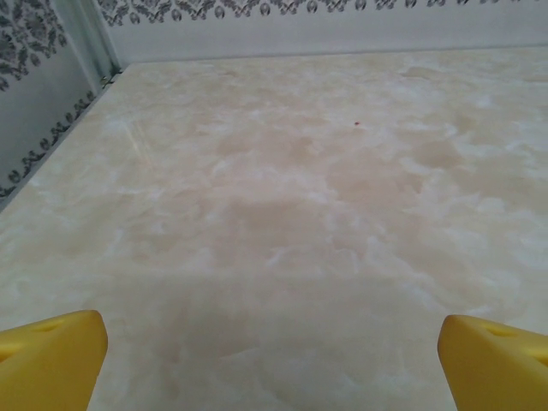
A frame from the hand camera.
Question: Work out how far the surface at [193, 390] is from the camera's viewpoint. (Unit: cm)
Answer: About 16.7 cm.

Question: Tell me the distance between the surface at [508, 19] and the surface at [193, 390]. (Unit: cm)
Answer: About 52.0 cm.

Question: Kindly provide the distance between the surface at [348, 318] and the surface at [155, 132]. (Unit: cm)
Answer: About 25.5 cm.

